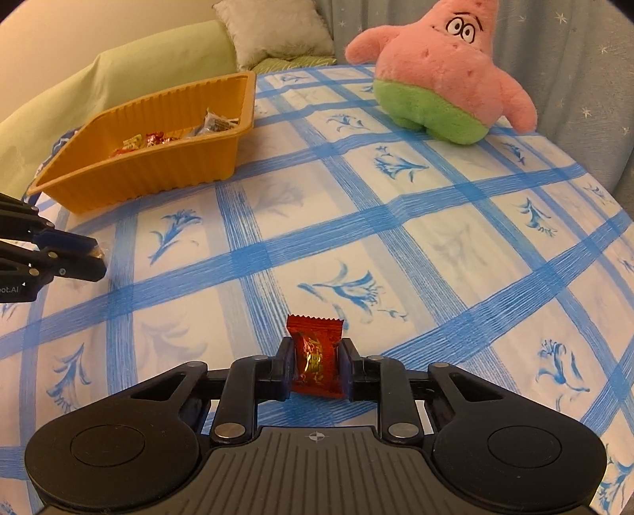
Input: Find the distance between the spot at (525, 222) and the camera. Report lengths in cm.
Output: The camera sees the spot at (525, 222) at a depth of 24.1 centimetres.
Input: Which is more close to camera, the spot at (201, 176) or the spot at (147, 266)?
Output: Between the spot at (201, 176) and the spot at (147, 266), the lens is nearest to the spot at (147, 266).
Input: What's the spatial distance between the spot at (201, 176) and the spot at (525, 222)? Report lengths in cm.
Output: The spot at (525, 222) lies at a distance from the spot at (201, 176) of about 33.0 centimetres.
Input: the depth at the spot at (446, 248)? Report lengths in cm.
Output: Seen from the camera, the spot at (446, 248) lies at a depth of 22.1 centimetres.
Input: Is the spot at (126, 227) more distant from the camera than 62 centimetres?
Output: No.
Input: Let me know the depth of the spot at (508, 108). Report lengths in cm.
Output: The camera is separated from the spot at (508, 108) by 25.8 centimetres.
Input: Quick one: depth of the spot at (240, 227)? Report lengths in cm.
Output: The spot at (240, 227) sits 24.2 centimetres from the camera.
